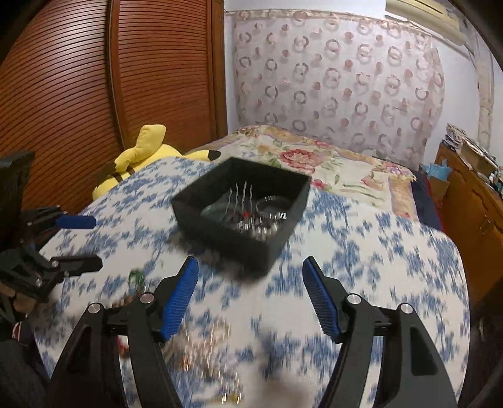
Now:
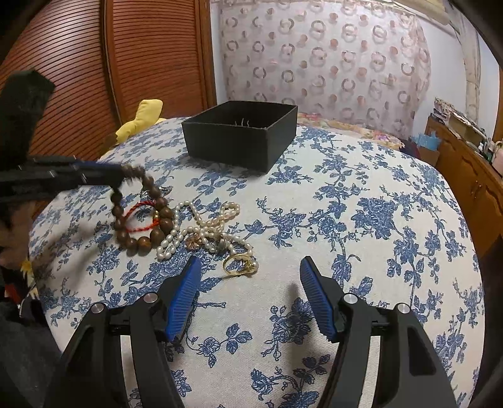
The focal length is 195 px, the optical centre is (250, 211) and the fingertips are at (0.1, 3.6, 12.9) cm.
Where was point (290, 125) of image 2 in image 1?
[301, 205]
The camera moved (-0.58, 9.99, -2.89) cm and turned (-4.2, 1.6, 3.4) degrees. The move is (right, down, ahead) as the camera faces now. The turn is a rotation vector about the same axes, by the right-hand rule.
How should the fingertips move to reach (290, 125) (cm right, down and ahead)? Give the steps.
Same point in image 1: (301, 205)
Lens distortion: too large to triangulate
Depth by eye ≈ 25.8 cm
Right of the camera ≈ 5.9 cm
Down from the camera ≈ -12.6 cm
From the fingertips = (right, down, depth) - fingertips = (5.9, -12.6, 25.8) - (0.1, 3.6, 12.9) = (5.8, -16.2, 12.9) cm
If I closed now, would that point be between the fingertips? no
